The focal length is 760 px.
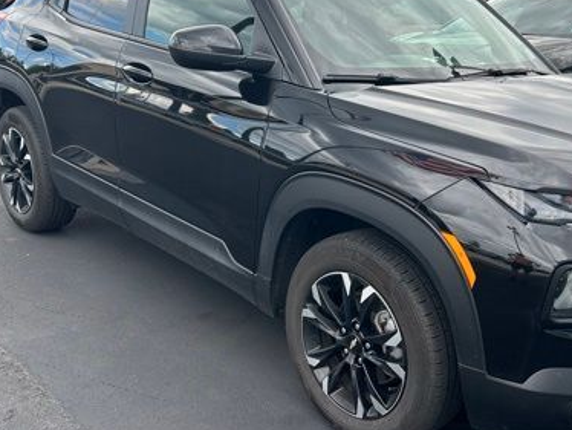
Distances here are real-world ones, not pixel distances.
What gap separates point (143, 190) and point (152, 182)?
0.11 metres

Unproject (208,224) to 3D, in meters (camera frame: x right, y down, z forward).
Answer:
(-0.34, 0.04, 3.47)

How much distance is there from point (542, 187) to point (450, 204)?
291 mm

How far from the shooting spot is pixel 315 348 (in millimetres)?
3052

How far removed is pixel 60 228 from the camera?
5216mm

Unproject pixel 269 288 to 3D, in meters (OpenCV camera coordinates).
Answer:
(-0.06, 0.30, 3.20)

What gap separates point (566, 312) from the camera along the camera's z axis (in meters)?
2.26

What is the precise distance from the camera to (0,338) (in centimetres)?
379

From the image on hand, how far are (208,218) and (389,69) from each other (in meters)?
1.04

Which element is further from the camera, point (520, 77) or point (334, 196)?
point (520, 77)

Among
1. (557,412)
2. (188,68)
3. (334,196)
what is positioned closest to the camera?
(557,412)

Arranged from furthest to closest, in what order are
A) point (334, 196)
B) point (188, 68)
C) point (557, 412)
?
point (188, 68) > point (334, 196) > point (557, 412)

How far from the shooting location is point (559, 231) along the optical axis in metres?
2.24

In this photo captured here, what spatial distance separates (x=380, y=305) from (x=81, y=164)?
232 cm

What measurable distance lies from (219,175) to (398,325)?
1.14 metres

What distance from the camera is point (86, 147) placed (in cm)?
433

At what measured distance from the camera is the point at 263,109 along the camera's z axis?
3.09 m

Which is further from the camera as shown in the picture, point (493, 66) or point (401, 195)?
point (493, 66)

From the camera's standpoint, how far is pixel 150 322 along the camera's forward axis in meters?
3.97

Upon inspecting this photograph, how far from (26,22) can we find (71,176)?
1.09 m

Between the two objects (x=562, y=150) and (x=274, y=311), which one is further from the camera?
(x=274, y=311)

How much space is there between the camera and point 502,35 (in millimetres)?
3934

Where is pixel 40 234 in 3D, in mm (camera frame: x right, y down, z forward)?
(-1595, 128, 5172)
